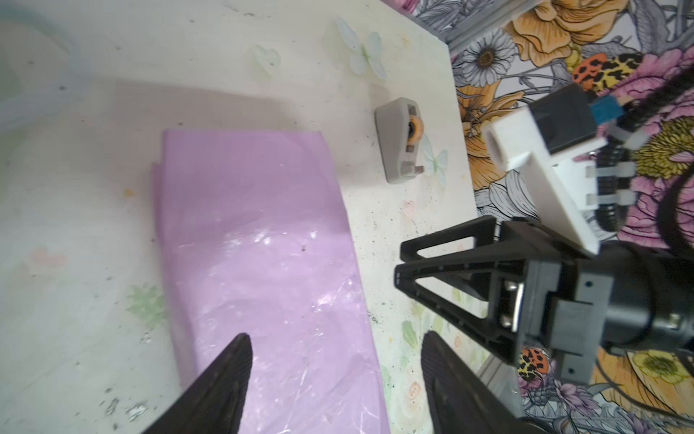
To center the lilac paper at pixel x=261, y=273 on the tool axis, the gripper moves 2 inches left and 1 inch down.
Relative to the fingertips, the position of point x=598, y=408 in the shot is lower.
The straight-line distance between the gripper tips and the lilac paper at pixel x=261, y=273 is 4 inches.
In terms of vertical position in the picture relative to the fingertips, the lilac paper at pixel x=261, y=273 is further up.
